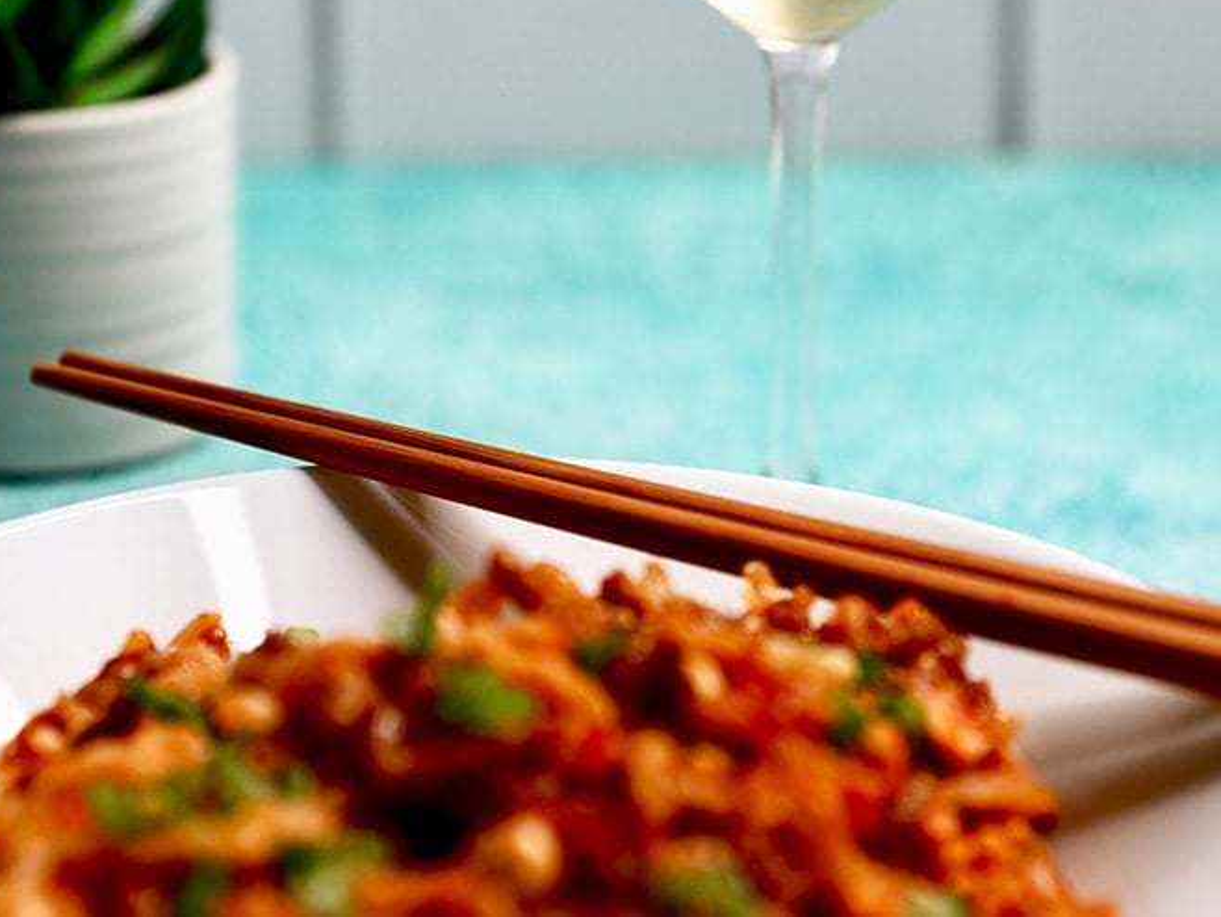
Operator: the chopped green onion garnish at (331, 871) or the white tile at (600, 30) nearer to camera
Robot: chopped green onion garnish
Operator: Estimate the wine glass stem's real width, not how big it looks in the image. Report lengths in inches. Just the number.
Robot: 0.3
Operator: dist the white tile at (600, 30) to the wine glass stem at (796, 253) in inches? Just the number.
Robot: 11.6
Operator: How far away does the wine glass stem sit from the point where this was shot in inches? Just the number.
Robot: 26.2
